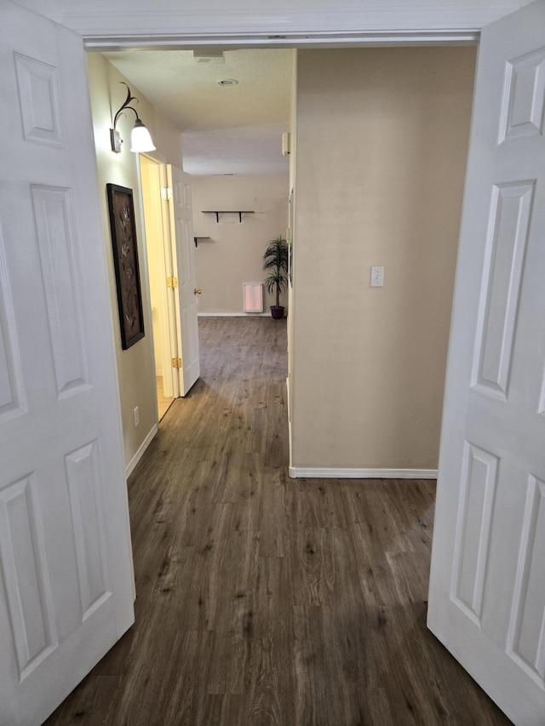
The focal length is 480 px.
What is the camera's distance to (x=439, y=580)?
68.4 inches

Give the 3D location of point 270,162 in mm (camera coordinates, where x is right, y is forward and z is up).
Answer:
(-30, 6613, 2782)

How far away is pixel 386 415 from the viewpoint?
9.52 feet

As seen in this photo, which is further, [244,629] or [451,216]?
[451,216]

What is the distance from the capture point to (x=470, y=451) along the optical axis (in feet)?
5.07

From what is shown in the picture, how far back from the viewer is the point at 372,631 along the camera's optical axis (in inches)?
72.4

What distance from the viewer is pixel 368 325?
278 cm

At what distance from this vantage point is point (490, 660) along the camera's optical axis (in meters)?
1.54

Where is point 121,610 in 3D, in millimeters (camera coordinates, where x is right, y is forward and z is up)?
(-569, 1791, -933)

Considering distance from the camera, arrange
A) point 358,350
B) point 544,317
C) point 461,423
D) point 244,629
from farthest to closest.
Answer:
point 358,350
point 244,629
point 461,423
point 544,317

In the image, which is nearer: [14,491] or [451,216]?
[14,491]

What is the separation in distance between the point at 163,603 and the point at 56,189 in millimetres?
1628

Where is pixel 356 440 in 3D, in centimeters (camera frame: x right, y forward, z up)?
(52, 295, -48)

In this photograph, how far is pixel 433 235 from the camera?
8.66ft

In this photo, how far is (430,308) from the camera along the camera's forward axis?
9.02 ft

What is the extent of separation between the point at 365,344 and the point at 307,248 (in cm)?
65

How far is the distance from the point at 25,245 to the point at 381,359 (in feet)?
6.76

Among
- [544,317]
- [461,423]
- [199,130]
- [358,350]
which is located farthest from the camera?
[199,130]

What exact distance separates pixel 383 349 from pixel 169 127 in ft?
9.25

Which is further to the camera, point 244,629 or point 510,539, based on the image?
point 244,629

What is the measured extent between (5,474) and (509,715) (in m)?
1.67

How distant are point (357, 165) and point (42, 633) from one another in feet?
8.12

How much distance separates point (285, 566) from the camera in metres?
2.21
